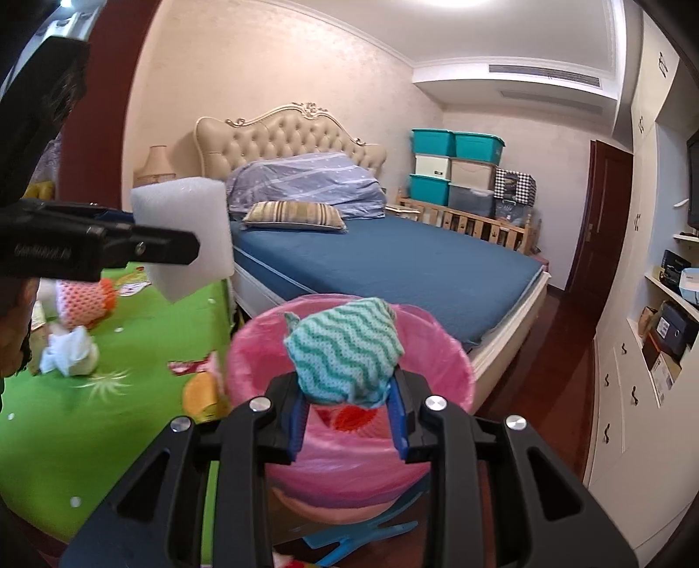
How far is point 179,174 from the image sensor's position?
63.39 inches

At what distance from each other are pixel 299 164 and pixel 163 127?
3.713ft

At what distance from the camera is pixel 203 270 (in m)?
0.13

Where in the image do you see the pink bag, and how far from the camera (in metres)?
[441, 350], 0.274 metres

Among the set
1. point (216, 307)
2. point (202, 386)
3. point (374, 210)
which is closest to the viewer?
point (202, 386)

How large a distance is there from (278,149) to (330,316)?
2.29m

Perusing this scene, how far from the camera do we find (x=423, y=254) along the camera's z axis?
3.938ft

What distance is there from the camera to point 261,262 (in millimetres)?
1130

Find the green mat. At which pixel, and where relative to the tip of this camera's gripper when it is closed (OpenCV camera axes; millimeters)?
(131, 350), offset (-240, 32, 90)

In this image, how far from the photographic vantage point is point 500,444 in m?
0.06

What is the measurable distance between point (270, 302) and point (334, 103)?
2.26 m

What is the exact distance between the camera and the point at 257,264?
1.16 meters

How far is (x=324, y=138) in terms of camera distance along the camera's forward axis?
223.4cm

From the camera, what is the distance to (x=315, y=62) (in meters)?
1.94

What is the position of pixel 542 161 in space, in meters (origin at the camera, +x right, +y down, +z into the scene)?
(2.561, -1.664, 2.585)

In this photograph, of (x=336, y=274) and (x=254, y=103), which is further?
(x=254, y=103)

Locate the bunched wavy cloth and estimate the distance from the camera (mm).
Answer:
(345, 350), 92 mm

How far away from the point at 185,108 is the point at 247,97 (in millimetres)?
536

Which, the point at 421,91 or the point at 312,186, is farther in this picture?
the point at 421,91

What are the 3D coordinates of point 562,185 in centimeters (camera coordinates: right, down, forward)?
(275.2, -131.7, 246.2)

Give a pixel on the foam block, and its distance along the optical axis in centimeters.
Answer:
[198, 211], 12.3 centimeters
